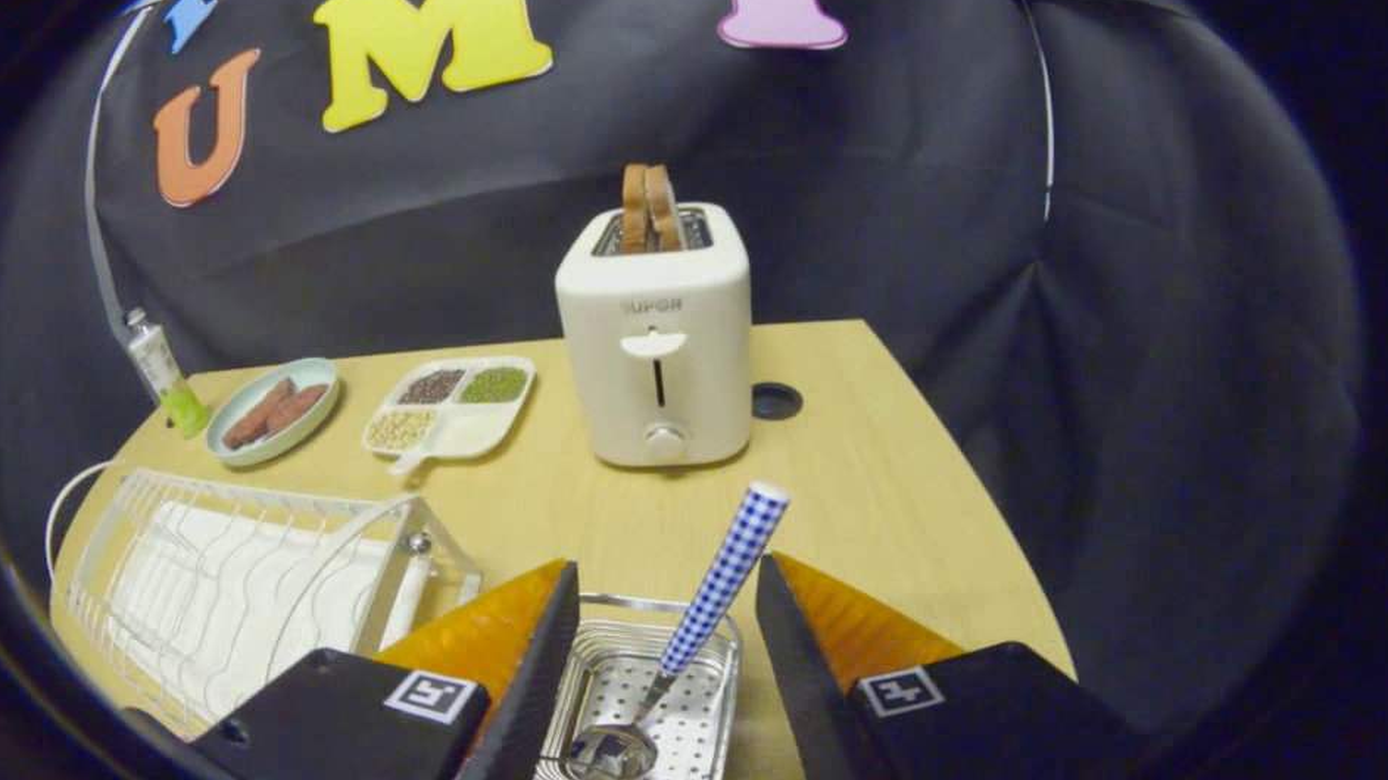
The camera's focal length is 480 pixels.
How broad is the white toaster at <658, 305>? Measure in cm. Just about 11.1 centimeters.
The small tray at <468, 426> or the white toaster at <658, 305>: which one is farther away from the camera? The small tray is the farther one.
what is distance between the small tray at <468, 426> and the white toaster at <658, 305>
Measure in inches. Straight line: 9.2 inches.
